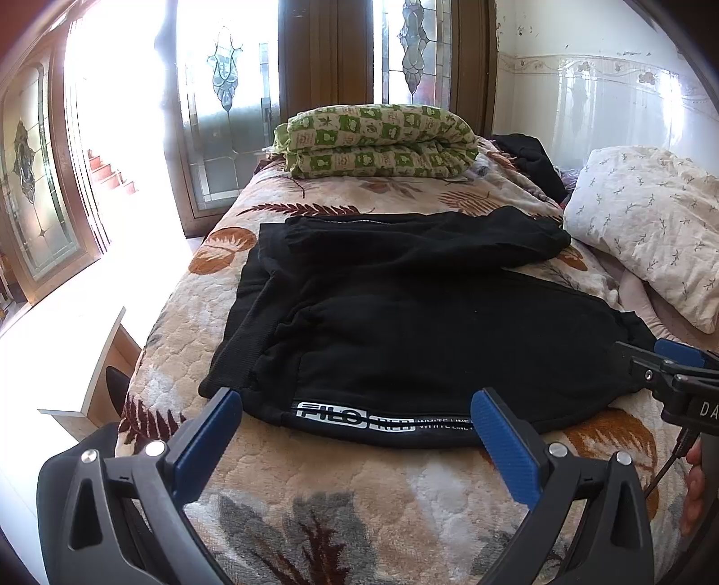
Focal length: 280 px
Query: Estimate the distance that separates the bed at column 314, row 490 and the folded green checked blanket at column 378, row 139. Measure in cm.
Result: It's about 59.9 centimeters.
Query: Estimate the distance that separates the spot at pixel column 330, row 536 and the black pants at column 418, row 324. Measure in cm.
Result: It's about 17.7 centimeters.
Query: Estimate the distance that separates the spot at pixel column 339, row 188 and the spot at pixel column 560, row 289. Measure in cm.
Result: It's about 40.7 centimeters.
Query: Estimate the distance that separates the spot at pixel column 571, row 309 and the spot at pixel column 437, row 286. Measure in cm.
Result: It's about 17.9 centimeters.
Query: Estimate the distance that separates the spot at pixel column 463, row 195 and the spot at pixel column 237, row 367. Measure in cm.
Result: It's about 53.8 centimeters.
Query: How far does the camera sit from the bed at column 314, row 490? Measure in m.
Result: Close to 0.140 meters.
